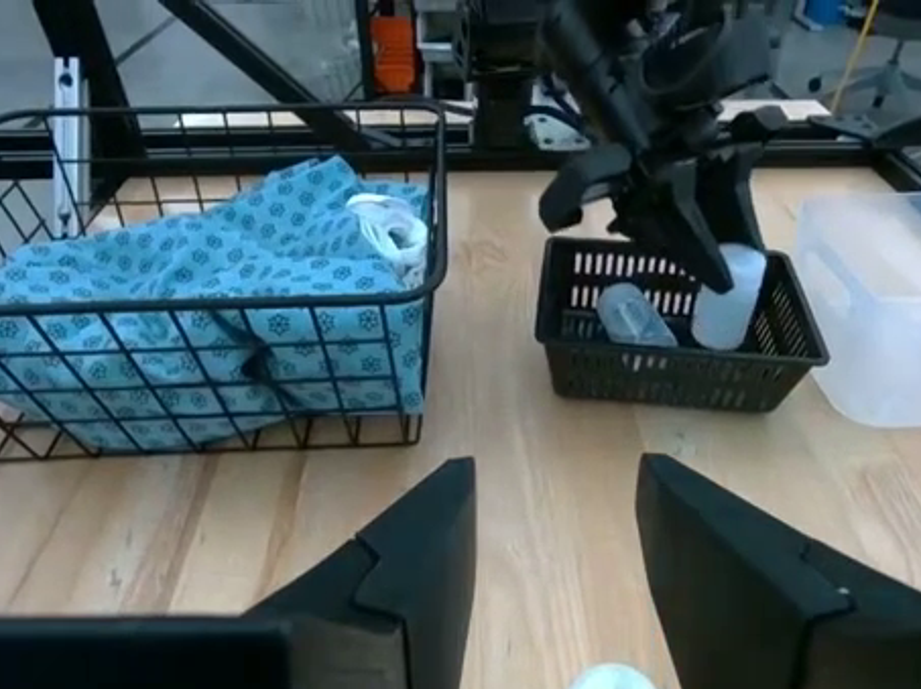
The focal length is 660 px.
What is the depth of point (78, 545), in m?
0.322
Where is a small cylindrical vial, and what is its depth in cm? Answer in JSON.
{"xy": [724, 311], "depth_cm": 38.4}
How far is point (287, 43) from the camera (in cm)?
309.2
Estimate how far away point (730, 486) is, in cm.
34.8
